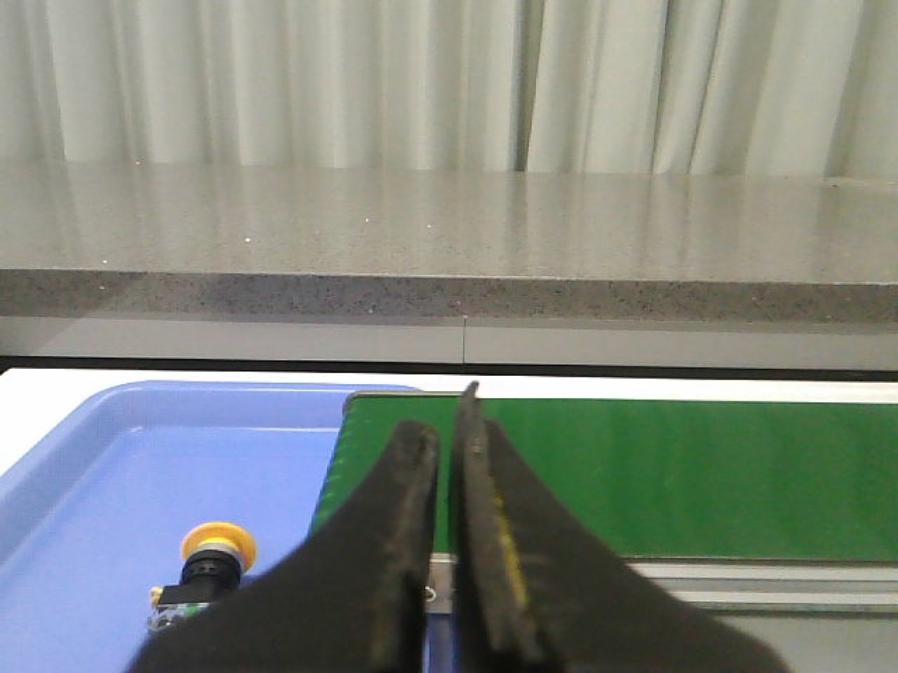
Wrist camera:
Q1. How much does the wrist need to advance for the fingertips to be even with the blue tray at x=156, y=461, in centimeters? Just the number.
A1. 32.3

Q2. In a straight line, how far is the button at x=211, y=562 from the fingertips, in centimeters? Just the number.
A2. 28.1

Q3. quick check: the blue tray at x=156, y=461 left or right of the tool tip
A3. left

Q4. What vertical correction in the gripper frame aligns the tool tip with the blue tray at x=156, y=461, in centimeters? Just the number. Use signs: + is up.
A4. -19.9

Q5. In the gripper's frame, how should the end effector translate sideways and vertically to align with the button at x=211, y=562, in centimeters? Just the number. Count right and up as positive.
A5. -11.7, -17.2

